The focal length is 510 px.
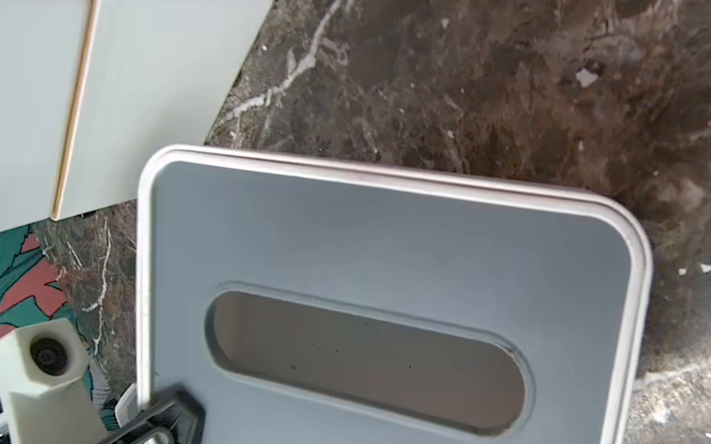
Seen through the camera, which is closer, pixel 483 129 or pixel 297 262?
pixel 297 262

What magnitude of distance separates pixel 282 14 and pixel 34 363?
0.204 m

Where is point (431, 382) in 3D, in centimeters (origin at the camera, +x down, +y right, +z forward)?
(5.1, 2.6, 16.6)

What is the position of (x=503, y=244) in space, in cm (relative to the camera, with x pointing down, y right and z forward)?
(0.7, 4.6, 15.2)

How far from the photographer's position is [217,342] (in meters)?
0.198

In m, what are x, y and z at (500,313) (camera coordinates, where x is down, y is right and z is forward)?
(0.027, 0.047, 0.154)

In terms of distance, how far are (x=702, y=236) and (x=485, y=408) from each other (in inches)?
3.86

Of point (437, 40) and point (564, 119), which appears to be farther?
point (437, 40)

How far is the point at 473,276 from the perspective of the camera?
15.6 cm

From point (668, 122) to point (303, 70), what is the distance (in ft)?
0.630

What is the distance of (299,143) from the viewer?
0.313 meters

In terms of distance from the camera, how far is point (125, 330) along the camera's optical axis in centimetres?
64.5

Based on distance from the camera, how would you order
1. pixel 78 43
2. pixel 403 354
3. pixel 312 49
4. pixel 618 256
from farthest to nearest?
pixel 312 49, pixel 78 43, pixel 403 354, pixel 618 256

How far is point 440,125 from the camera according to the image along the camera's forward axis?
23.9 cm

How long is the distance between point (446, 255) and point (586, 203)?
0.145 ft

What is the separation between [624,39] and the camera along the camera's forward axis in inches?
6.85

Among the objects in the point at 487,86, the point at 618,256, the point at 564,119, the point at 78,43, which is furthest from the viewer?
the point at 78,43

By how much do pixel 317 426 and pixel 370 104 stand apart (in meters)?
0.152

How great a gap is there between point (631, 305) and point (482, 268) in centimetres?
4.5

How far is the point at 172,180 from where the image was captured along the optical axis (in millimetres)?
195

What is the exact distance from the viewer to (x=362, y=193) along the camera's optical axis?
0.166 metres

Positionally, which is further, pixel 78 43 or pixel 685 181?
pixel 78 43

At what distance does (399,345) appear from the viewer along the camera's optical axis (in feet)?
0.552
